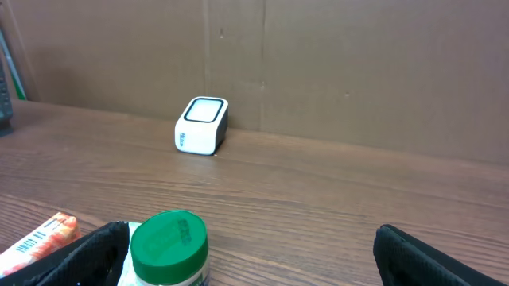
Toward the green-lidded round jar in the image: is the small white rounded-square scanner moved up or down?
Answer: Down
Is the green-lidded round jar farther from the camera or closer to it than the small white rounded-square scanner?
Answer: Closer
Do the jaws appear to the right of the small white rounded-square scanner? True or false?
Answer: True
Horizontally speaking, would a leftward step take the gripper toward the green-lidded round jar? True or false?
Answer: True
